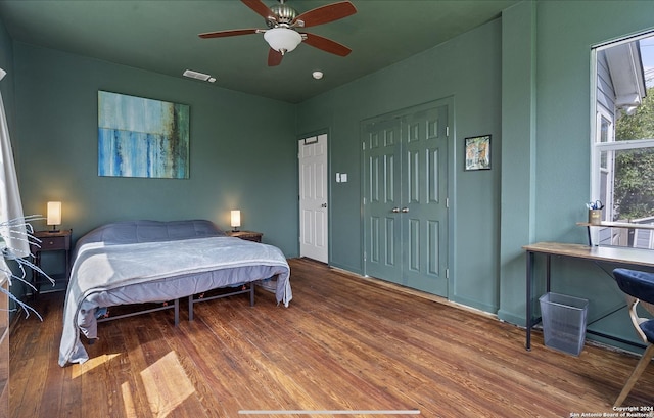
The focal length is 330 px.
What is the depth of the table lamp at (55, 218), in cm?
363.7
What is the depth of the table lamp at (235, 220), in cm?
500.0
